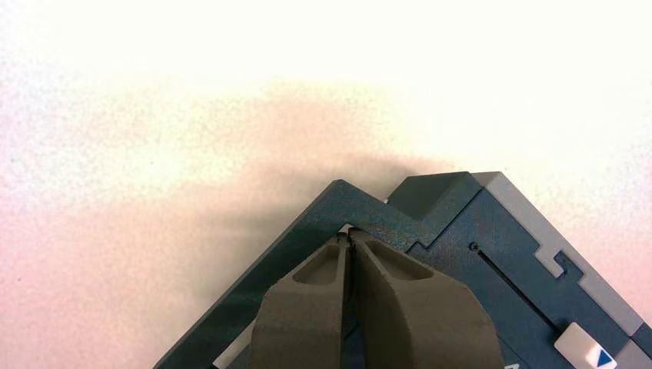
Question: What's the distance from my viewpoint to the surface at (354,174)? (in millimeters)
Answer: 221 millimeters

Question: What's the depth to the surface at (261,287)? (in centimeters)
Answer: 13.6 centimeters

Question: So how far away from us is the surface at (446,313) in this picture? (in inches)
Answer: 2.9 inches

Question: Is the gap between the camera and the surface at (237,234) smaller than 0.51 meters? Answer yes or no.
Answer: yes

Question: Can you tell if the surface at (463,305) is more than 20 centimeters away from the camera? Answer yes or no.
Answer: no

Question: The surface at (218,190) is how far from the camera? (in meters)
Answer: 0.213 meters

